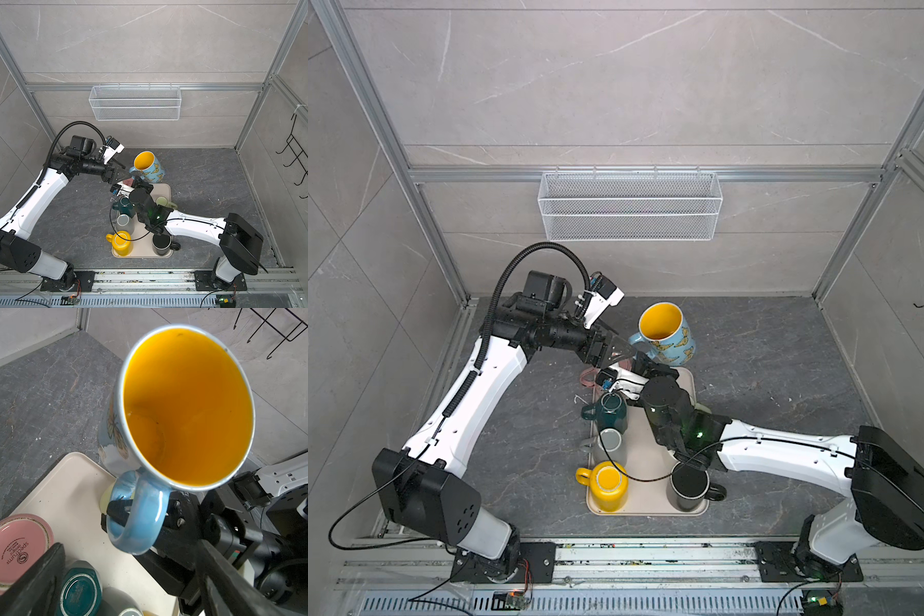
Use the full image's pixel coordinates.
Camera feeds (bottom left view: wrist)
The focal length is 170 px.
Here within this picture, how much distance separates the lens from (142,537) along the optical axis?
0.094 m

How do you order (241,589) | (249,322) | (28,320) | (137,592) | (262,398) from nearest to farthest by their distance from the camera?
(241,589) < (137,592) < (28,320) < (249,322) < (262,398)

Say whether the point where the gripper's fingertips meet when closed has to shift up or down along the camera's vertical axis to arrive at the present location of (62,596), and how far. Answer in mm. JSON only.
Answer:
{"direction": "down", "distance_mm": 112}

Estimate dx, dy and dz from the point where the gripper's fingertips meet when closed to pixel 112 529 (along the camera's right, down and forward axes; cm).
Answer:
(-1.9, 0.1, 3.6)

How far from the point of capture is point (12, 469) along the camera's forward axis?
0.329 m

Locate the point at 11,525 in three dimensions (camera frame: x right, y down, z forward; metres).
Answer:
(-0.187, 0.078, 0.206)

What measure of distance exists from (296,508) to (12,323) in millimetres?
691

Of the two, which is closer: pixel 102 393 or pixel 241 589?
pixel 241 589

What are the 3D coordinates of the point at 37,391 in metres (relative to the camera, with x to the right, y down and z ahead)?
(-0.323, -0.183, 0.430)

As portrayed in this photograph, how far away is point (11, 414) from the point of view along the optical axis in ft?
1.218

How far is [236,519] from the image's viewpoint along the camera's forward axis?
136 mm

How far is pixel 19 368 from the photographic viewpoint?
43.0 centimetres

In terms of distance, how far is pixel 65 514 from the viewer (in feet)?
1.134

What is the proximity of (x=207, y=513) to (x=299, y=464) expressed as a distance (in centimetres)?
37.7

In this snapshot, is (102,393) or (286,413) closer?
(102,393)

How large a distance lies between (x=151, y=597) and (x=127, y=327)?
0.801 metres

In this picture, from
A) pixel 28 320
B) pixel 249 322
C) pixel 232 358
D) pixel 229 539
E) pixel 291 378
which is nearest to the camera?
pixel 232 358

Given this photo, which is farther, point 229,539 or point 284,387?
point 284,387

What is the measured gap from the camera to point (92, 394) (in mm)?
521

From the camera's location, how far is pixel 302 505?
19.3cm

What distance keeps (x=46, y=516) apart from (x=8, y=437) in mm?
193

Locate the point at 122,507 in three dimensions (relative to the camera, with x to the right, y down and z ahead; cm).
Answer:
(-2.8, 3.6, 14.7)

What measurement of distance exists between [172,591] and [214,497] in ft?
0.249

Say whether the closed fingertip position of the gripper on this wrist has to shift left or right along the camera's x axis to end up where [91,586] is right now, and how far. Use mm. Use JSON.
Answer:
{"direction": "left", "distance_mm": 72}

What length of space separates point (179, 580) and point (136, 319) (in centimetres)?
75.2

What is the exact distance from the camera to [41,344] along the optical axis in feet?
1.656

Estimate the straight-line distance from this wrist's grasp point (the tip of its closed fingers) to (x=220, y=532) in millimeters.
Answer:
64
